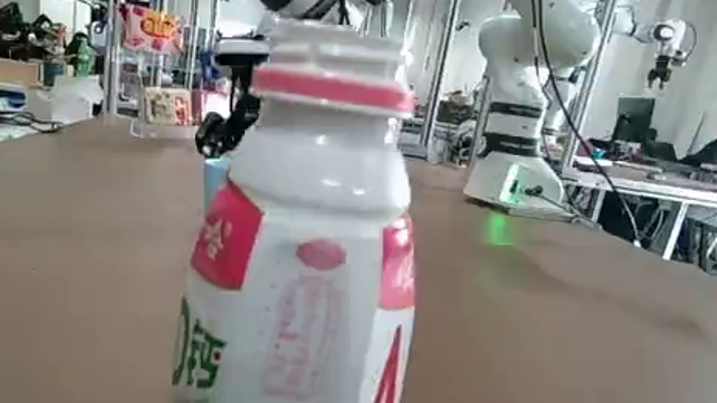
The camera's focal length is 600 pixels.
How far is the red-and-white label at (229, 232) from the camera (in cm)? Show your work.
True size ≈ 2.2 cm
Edge pixels: (212, 283), (242, 194)
Size in the image = sqrt((242 - 212)^2 + (283 - 194)^2) = 94 px
Depth = focal length * true size / size in the image = 600 * 2.2 / 94 = 14.0 cm
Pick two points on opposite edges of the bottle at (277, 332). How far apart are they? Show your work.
True size ≈ 5.9 cm
Edge pixels: (180, 320), (407, 350)
Size in the image = sqrt((407 - 180)^2 + (350 - 320)^2) = 229 px
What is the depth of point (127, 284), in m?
0.511
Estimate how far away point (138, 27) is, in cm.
147.4
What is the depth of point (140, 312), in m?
0.457
